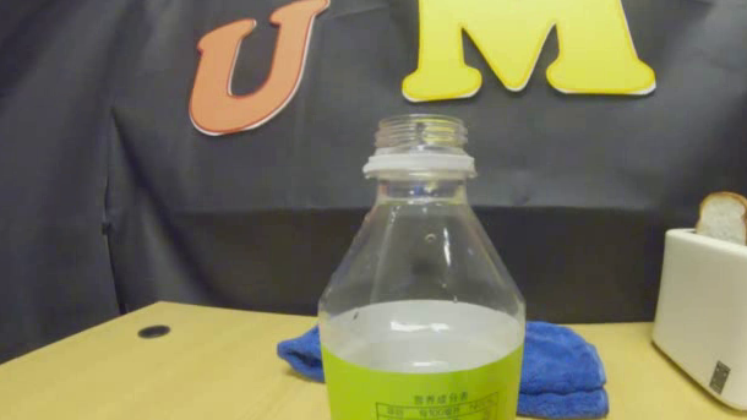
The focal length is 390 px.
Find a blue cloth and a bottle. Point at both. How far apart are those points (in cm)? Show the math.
Blue cloth: at (561, 366), depth ≈ 31.5 cm
Bottle: at (420, 305), depth ≈ 9.6 cm
Difference in the image plane ≈ 14.4 cm
Depth difference = 31.5 - 9.6 = 21.9 cm
Distance = √(difference in the image plane² + depth difference²) = √(14.4² + 21.9²) = 26.2 cm
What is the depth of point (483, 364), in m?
0.094
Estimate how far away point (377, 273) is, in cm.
10.0
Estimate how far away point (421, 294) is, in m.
0.097
